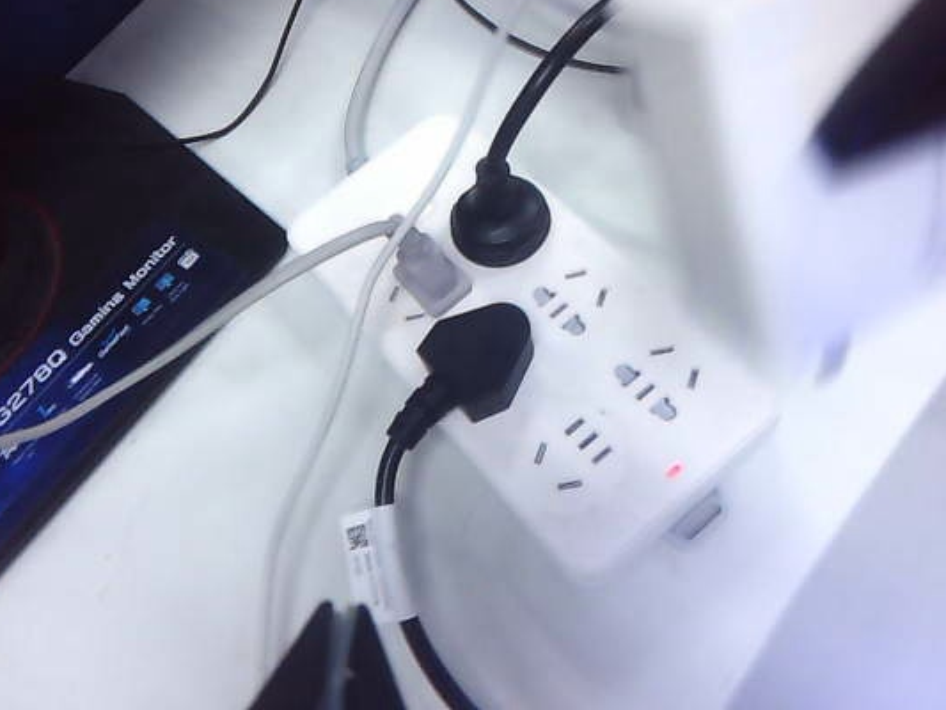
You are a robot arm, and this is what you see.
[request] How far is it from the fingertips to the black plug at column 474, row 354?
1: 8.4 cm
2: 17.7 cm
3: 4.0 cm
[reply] 2
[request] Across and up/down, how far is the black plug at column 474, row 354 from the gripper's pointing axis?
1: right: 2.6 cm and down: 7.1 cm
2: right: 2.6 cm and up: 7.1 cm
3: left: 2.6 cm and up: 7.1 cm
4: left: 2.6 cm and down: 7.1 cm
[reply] 1
